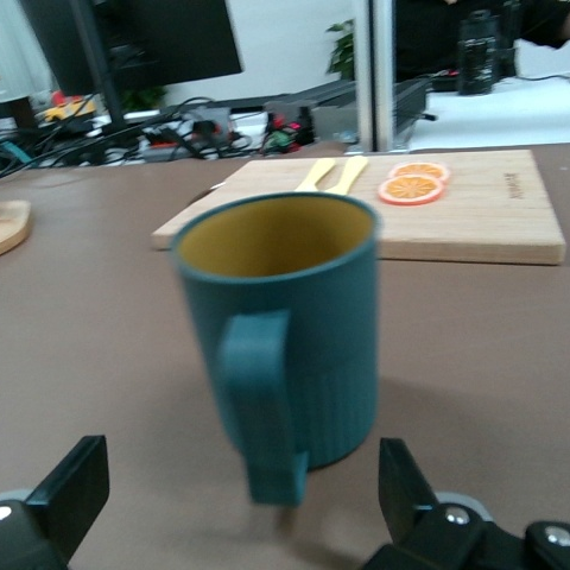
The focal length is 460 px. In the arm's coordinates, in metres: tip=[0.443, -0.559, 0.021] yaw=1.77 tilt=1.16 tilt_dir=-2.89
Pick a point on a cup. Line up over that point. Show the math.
Cup: pixel (282, 331)
Spot straight below the gripper: (243, 464)
Gap right in the image ≈ 0.020 m
Gap up in the image ≈ 0.008 m
Image right, in the arm's axes = (cos(yaw), sin(yaw)) = (cos(1.77), sin(1.77)) = (-0.198, 0.980)
Image up, in the arm's axes = (-sin(yaw), cos(yaw)) = (-0.980, -0.198)
Move = gap right × image right + gap up × image up = 0.020 × (-0.198, 0.980) + 0.008 × (-0.980, -0.198) = (-0.012, 0.018) m
New position = tip + move = (0.443, -0.559) + (-0.012, 0.018) = (0.431, -0.541) m
Length of the move = √((-0.012)² + 0.018²) = 0.022 m
Lined up to begin with (within 0.02 m)? 0.022 ≥ 0.02, so no
